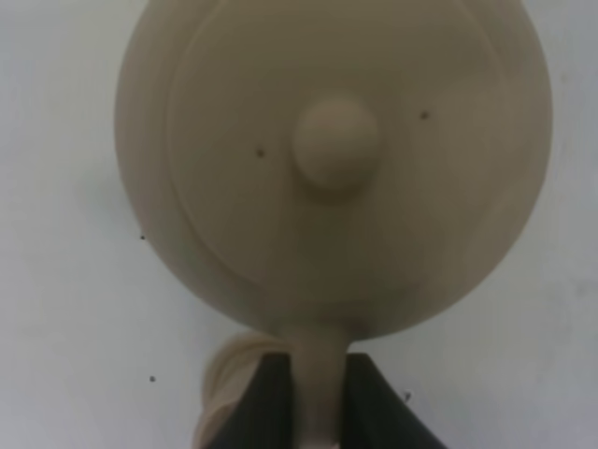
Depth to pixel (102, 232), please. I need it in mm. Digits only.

289

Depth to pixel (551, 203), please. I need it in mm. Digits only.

223

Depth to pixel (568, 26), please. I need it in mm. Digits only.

204

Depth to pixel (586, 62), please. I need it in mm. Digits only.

206

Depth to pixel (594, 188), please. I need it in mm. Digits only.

217

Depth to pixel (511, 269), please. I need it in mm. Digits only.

234

